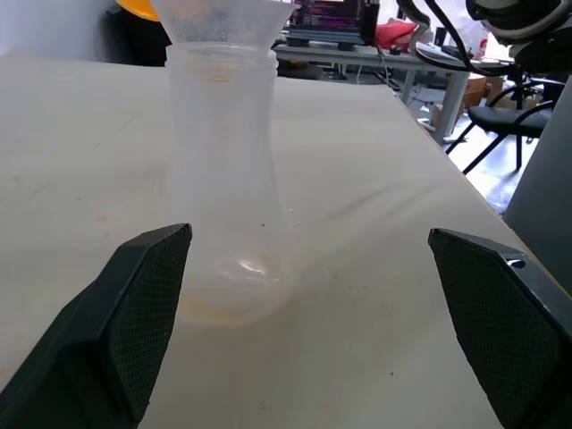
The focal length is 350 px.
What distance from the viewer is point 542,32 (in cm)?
30.3

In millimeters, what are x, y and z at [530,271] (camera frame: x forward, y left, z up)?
(70, -49, -11)

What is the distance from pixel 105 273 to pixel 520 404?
8.2cm

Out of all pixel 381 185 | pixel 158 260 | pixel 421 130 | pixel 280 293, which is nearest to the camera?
pixel 158 260

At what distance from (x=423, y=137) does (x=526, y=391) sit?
0.475 m

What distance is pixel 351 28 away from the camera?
109.4cm

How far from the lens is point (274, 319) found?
0.192m

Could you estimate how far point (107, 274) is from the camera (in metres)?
0.067

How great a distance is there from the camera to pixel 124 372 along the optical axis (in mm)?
62

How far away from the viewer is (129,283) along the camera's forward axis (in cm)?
6.4

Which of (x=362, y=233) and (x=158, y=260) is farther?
(x=362, y=233)

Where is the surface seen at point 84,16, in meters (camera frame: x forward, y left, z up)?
(0.854, 0.495, 0.491)

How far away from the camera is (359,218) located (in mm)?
293

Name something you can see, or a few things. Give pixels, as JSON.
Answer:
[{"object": "clear bottle", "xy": [219, 179]}, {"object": "funnel", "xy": [224, 16]}]

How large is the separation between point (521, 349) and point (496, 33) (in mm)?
351

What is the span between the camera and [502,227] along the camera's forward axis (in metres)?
0.309

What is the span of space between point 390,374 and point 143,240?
131mm

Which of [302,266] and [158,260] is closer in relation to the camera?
[158,260]
